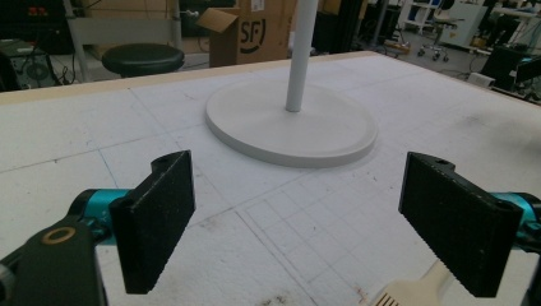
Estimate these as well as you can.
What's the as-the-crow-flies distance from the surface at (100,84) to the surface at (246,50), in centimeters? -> About 153.4 cm.
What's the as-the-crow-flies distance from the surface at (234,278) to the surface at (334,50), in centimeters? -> About 247.9 cm.
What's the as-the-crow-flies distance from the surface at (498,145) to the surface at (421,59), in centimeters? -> About 390.9 cm.
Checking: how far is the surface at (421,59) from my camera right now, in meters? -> The depth is 3.645 m.
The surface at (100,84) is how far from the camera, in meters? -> It's 0.364 m away.
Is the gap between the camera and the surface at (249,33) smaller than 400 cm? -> yes
